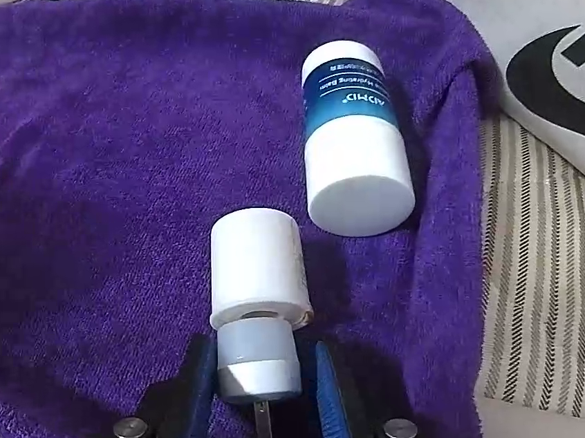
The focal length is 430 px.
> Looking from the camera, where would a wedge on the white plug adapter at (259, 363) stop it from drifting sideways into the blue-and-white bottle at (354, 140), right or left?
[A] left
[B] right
B
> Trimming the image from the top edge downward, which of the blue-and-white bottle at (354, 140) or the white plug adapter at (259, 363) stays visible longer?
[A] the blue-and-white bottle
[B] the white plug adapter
B
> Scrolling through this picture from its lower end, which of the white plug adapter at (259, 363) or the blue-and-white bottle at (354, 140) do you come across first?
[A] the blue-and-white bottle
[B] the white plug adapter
B
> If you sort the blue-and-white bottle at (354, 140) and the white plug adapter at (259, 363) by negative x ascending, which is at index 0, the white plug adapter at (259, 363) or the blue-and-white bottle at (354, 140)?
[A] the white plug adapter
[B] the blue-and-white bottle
B
